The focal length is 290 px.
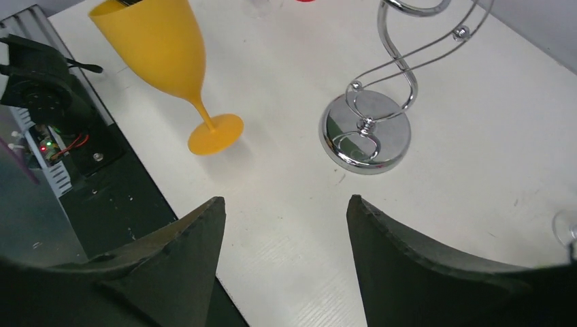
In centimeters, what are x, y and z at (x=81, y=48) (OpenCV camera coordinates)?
(-39.3, -22.4, 55.2)

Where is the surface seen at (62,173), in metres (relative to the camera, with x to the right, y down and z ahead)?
(-0.359, 0.011, 0.460)

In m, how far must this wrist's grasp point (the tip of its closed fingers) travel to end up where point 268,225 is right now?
0.29

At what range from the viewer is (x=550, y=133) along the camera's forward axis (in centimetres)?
48.6

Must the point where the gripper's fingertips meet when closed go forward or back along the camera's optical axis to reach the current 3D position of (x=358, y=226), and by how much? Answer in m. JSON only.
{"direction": "back", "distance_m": 0.023}

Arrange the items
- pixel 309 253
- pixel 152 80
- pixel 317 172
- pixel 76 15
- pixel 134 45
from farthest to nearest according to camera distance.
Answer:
pixel 76 15, pixel 317 172, pixel 309 253, pixel 152 80, pixel 134 45

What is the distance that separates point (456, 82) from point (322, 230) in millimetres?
363

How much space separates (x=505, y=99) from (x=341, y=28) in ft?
1.05

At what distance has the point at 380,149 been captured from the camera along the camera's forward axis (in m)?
0.45

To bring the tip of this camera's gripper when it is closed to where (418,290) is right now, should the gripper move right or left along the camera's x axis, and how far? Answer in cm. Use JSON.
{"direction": "right", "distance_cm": 3.2}

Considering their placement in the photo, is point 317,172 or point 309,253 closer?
point 309,253

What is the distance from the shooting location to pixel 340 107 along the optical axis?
0.48 meters

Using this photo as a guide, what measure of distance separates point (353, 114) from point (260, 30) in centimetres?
25.6

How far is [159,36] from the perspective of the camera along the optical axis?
24.4cm

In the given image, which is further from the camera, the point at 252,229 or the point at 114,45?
the point at 252,229

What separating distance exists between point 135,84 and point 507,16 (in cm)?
73.9

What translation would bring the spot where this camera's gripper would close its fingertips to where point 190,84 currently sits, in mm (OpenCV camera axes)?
(-96, -98, 139)

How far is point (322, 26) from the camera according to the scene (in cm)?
57.1

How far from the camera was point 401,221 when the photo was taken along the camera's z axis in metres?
0.43

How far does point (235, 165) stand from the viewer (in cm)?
46.5

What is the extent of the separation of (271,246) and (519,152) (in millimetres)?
427

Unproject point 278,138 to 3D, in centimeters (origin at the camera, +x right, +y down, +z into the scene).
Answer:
(-1.7, -4.5, 48.2)

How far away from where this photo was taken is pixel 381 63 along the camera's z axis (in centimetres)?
53.8

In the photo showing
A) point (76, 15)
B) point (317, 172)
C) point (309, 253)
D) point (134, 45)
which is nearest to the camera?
point (134, 45)

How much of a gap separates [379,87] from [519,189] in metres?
0.27

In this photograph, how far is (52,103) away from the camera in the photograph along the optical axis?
0.41 meters

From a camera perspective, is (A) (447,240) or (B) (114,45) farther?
(A) (447,240)
